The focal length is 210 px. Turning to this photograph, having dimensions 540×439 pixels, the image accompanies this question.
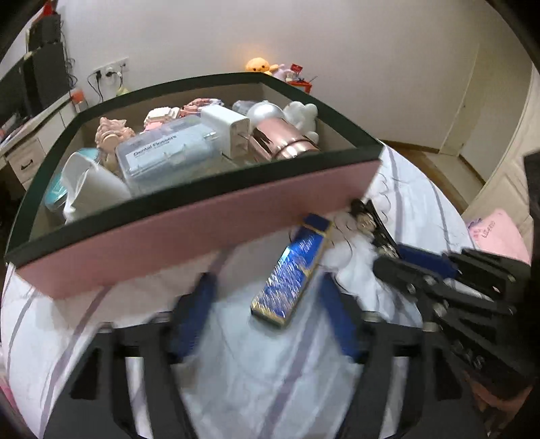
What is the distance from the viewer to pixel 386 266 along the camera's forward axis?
0.394 feet

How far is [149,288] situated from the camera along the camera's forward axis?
0.110 metres

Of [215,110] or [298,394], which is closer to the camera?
[298,394]

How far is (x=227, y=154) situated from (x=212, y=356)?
0.158m

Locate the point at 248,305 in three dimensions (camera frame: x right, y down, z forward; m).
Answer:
(-0.009, 0.047, 0.112)

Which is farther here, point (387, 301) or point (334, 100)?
point (334, 100)

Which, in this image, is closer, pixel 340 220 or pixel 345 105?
pixel 340 220

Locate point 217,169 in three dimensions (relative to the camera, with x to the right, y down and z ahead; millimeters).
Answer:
(-42, -46, 177)

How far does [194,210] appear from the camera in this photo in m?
0.096

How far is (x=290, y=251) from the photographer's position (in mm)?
123

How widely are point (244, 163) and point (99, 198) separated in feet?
0.404

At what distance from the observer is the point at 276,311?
10.1 cm

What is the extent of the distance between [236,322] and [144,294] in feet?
0.194

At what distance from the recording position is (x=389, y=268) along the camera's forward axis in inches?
4.65

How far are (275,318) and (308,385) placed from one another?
0.044m

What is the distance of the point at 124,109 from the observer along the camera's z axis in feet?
0.662

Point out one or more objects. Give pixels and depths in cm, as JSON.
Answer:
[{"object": "pink metal cylinder", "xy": [287, 138], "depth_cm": 14.4}, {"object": "white charger", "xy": [226, 128], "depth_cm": 16.2}, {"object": "dental flosser case", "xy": [168, 152], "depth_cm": 14.2}]

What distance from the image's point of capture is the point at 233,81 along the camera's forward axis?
24.8cm
